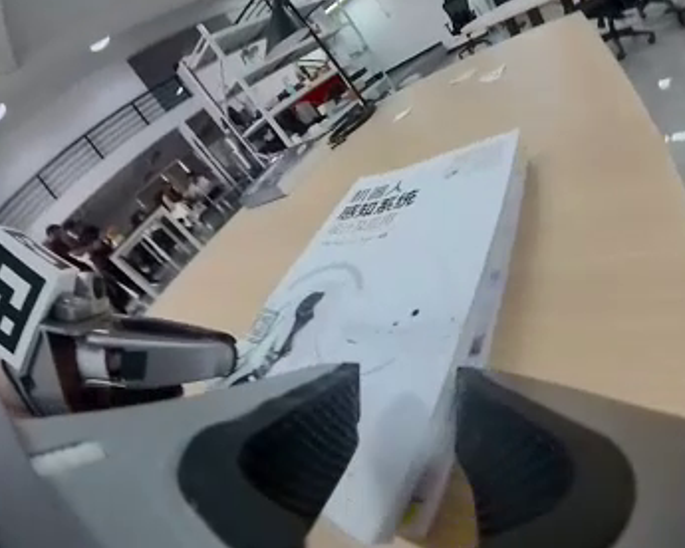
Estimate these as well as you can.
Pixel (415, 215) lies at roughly 20.8 centimetres from the camera.
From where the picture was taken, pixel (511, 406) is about 7.6 centimetres away.
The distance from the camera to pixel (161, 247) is 530.3 centimetres.
